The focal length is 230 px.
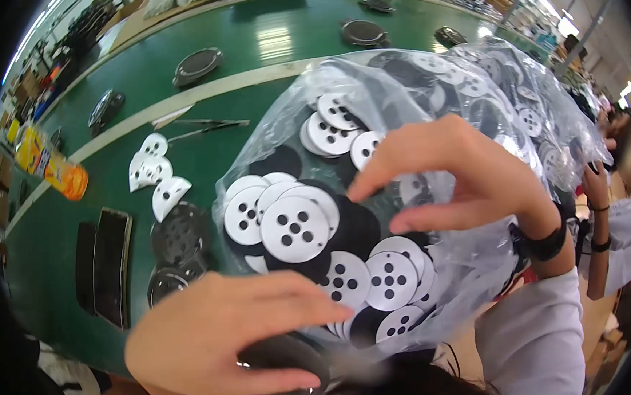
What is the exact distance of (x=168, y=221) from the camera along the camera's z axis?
0.232 m

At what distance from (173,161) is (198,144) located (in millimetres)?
44

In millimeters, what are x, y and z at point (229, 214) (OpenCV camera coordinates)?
(-92, 19, 228)

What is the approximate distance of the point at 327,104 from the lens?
0.863ft

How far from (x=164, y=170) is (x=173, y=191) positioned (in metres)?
0.041

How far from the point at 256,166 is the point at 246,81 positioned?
0.156 m

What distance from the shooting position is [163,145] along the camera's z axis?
268 mm

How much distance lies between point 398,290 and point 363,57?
0.309 metres

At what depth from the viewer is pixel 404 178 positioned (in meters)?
0.251

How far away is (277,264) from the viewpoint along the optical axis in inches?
8.01

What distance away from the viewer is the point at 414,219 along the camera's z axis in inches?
5.15

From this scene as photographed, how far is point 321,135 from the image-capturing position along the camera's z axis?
0.257m

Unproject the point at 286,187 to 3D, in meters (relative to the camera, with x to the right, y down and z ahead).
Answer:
(-0.030, -0.010, 0.229)

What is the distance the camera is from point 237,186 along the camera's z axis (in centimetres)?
24.7

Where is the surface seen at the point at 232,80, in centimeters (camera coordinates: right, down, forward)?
(-13.6, -18.4, 30.6)

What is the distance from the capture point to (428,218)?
0.127 metres
